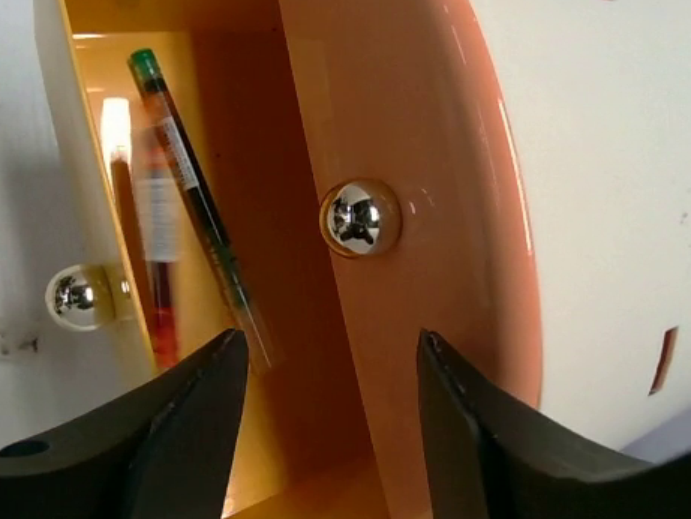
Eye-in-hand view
ok so the point at <6, 240> and the point at <77, 78>, which one is further away from the camera in this shot

point at <6, 240>

Quick one: depth of the point at <409, 21>, in centimetres? Roughly is fine.

15

Find the distance between the point at <634, 194> and the camera. Report lengths in centimetres. Roughly is fine.

15

